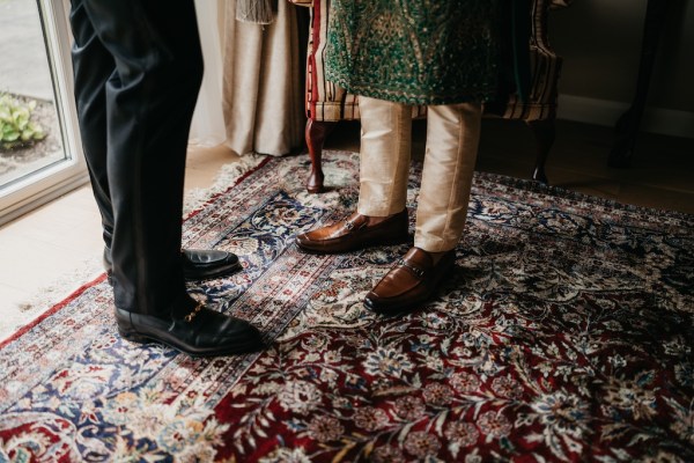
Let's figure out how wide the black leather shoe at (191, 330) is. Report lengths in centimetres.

About 10.6 centimetres.

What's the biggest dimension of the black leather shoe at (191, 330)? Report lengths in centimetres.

About 29.1 centimetres.

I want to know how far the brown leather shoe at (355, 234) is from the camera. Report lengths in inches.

About 89.6 inches.

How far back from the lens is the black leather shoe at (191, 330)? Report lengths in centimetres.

About 189.0 centimetres.

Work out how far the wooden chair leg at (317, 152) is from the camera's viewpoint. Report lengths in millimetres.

About 2604 millimetres.

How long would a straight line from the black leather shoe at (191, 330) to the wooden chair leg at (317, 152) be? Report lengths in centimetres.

About 85.4 centimetres.

